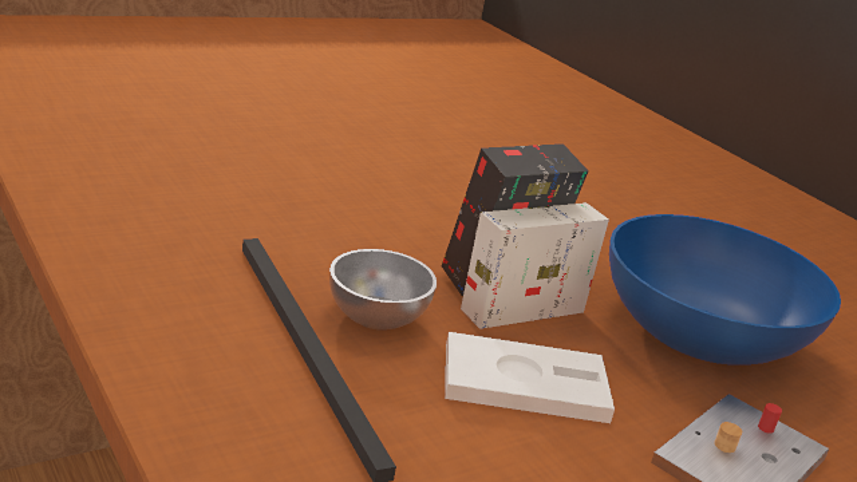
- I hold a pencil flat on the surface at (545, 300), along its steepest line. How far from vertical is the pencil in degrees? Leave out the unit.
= 0
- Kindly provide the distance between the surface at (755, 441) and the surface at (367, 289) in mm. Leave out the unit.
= 308
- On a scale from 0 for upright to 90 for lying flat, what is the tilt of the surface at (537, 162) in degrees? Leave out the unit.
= 79
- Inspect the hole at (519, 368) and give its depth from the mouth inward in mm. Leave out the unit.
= 5
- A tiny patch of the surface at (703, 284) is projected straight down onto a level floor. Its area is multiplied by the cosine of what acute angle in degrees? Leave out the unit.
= 40
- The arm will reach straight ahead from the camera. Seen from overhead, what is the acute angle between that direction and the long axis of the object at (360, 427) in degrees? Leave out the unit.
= 30
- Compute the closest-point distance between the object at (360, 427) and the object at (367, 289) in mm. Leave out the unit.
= 25
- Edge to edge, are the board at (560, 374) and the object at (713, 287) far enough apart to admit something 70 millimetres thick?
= no
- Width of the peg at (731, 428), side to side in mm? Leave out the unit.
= 15
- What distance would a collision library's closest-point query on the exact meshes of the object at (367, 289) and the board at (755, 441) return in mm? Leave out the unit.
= 195
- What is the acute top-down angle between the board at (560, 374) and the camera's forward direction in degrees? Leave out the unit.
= 87
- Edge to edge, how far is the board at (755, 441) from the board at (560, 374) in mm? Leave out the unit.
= 41
